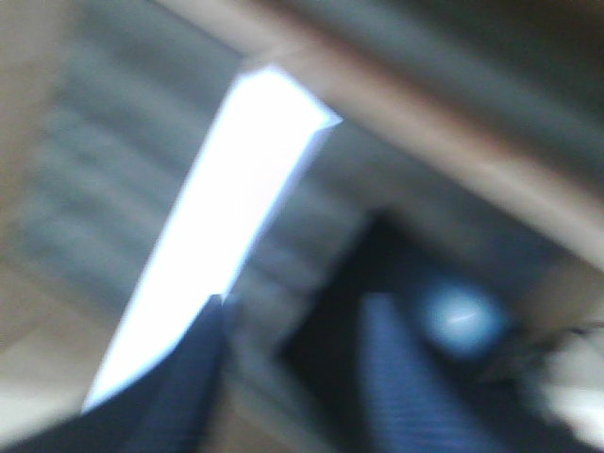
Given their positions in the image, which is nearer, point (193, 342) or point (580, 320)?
point (193, 342)

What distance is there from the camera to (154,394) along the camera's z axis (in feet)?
0.27

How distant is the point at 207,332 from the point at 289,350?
0.66m

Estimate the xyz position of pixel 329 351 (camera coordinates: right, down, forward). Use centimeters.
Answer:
(4.0, 19.8, 66.0)

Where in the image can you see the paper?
(227, 209)

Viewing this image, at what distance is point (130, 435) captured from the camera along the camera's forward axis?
0.07m

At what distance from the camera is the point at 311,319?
27.09 inches

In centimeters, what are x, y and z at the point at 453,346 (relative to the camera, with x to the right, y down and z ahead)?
(18.0, 16.0, 55.4)

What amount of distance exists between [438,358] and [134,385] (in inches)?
2.27

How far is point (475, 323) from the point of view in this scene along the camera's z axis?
1.754ft

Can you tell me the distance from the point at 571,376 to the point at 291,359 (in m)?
0.42

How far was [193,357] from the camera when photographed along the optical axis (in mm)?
94

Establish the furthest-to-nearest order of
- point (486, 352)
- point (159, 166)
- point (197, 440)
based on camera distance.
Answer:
point (159, 166), point (486, 352), point (197, 440)

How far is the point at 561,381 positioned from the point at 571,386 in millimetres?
13

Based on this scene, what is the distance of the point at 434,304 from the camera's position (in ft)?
1.84

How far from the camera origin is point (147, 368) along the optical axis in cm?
9.0

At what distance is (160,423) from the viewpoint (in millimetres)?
76

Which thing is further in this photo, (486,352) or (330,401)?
(330,401)
